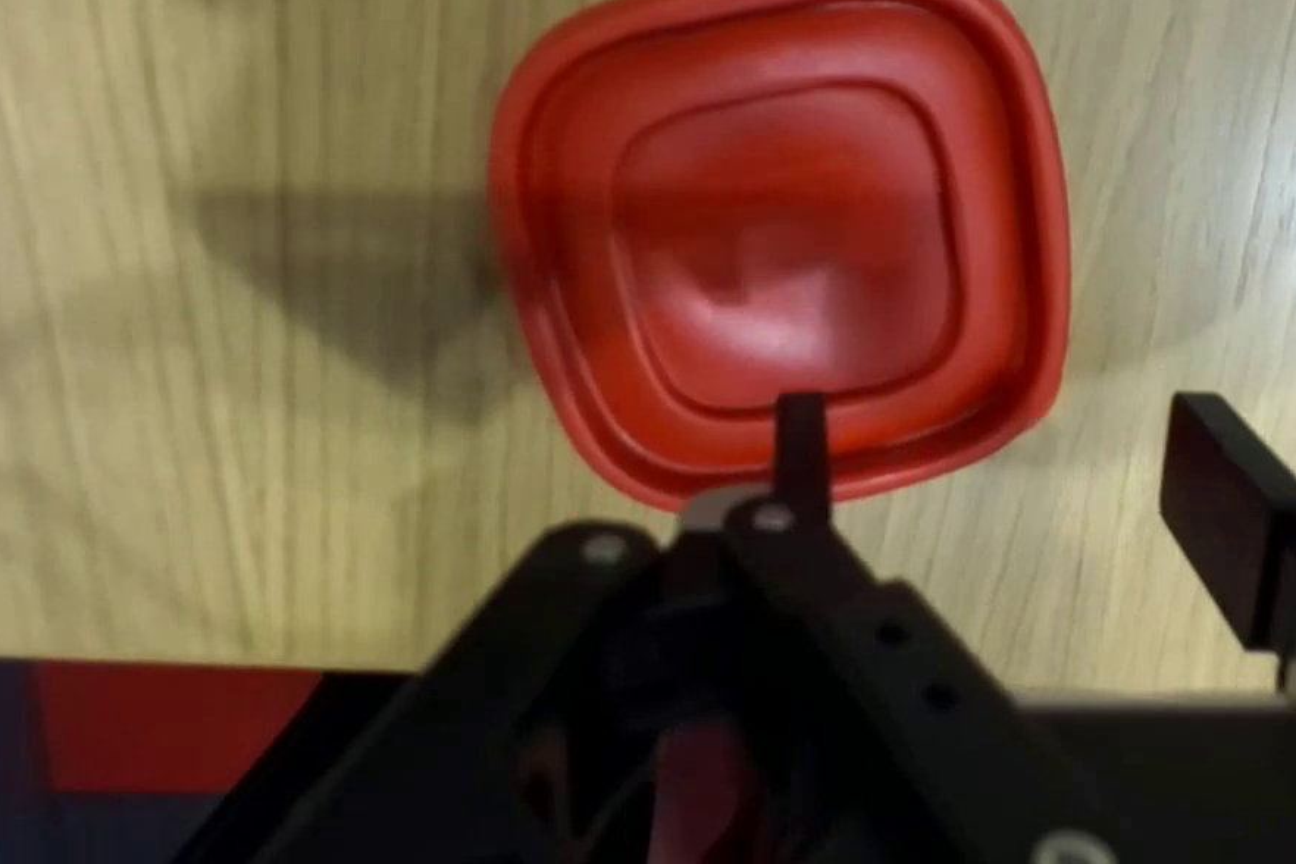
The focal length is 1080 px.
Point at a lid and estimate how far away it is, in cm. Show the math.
Location: (791, 232)
Edges: (510, 285), (1064, 178)
Apparent size = √((1064 - 510)² + (285 - 178)²) = 564 px
Physical size ≈ 11.0 cm
Distance = focal length × physical size / apparent size = 1080 × 11.0 / 564 = 21.1 cm
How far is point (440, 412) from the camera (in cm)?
23.7
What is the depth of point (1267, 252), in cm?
23.6
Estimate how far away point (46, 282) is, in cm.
22.2
